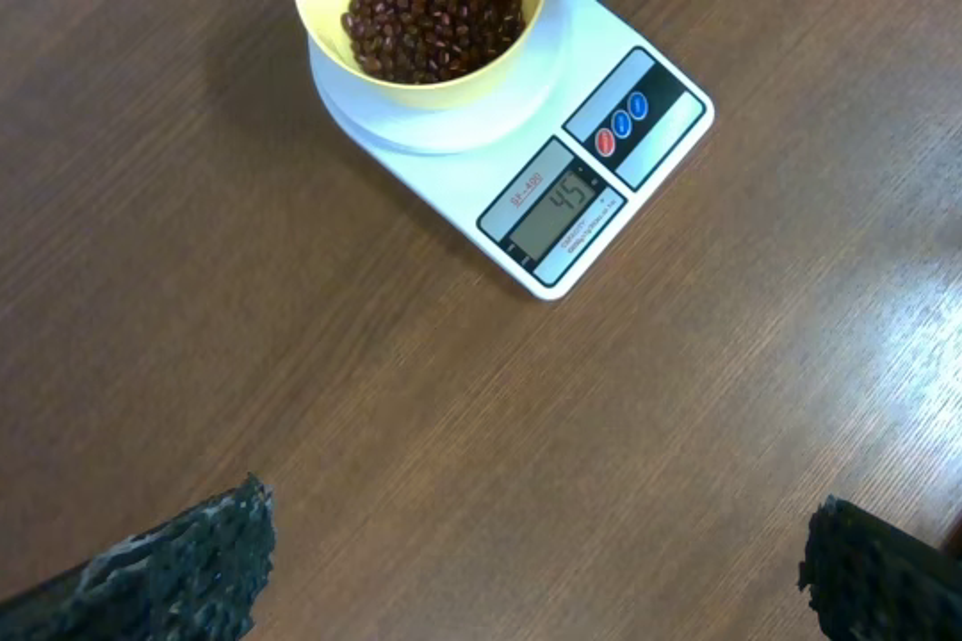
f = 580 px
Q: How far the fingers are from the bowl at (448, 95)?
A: ~23.2 cm
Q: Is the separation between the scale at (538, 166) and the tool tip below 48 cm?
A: Yes
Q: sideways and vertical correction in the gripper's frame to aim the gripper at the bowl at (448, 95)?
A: Left: 4.8 cm, up: 4.8 cm
